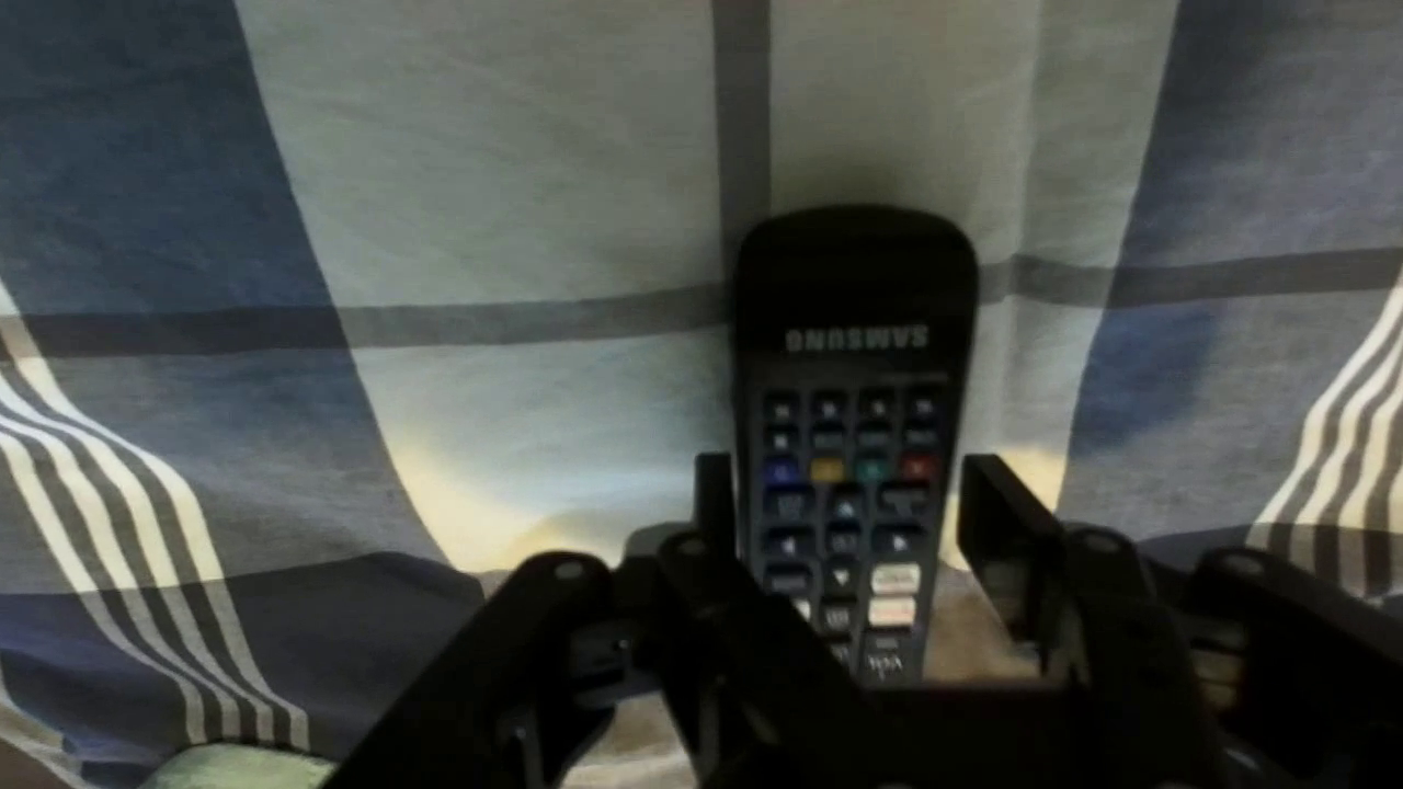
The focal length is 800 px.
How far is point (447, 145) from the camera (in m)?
0.140
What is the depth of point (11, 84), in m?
0.130
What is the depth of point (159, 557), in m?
0.197
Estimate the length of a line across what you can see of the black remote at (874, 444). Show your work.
True size ≈ 4.6 cm
Opposite edges: (733, 430), (956, 452)
Size in pixels = √((956 - 733)² + (452 - 430)²) = 224 px
